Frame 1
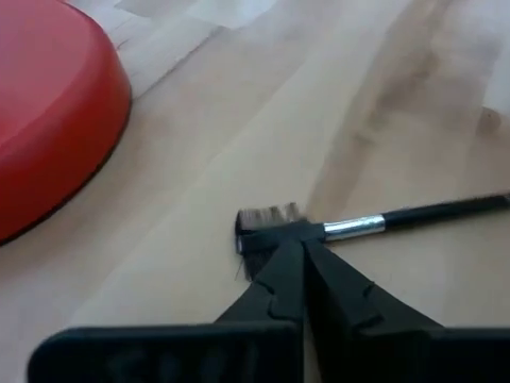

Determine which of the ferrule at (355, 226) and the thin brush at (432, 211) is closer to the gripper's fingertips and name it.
The ferrule
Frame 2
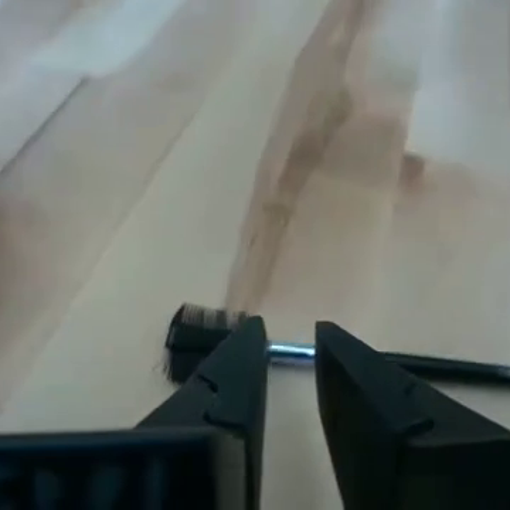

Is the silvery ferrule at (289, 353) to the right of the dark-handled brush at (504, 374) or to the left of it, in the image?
Left
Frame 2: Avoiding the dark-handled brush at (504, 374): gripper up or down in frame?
Up
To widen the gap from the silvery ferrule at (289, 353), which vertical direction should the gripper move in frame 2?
Up
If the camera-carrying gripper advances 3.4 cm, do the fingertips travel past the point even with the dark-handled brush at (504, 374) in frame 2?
Yes
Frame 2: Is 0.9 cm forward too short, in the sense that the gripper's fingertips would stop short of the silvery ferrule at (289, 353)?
Yes
